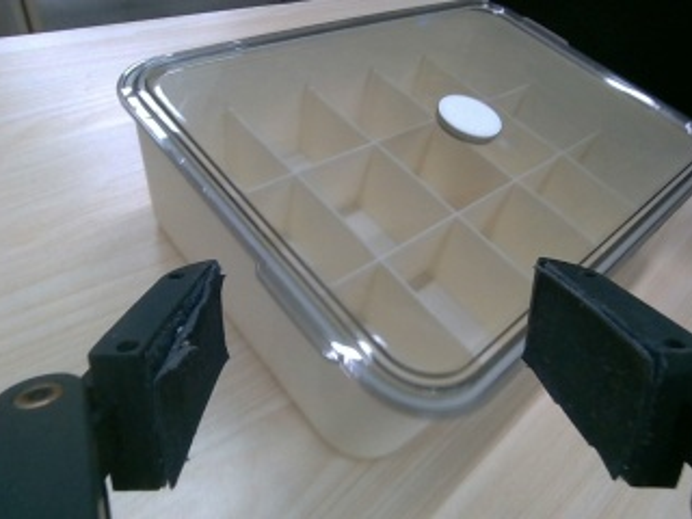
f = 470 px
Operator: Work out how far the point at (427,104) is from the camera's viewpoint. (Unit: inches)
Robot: 14.3 inches or so.
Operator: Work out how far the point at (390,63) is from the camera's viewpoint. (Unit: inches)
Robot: 13.1 inches or so.
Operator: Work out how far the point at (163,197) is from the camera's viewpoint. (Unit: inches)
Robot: 8.9 inches or so.
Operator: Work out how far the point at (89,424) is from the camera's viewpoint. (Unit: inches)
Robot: 2.3 inches or so.
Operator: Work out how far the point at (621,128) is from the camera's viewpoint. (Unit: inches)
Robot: 12.6 inches or so.
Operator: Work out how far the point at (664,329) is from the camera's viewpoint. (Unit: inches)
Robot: 2.9 inches or so.
